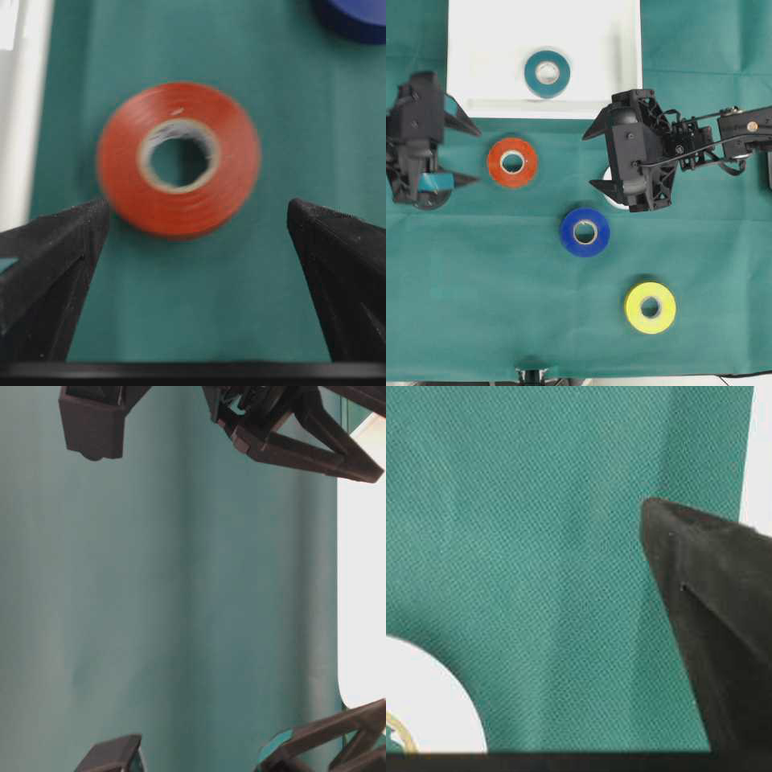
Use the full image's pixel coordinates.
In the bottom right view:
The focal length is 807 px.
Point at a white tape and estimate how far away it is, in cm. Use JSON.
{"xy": [424, 694], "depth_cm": 22.9}
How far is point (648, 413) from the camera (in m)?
0.27
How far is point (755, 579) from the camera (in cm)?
10.2
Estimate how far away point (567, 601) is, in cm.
25.7
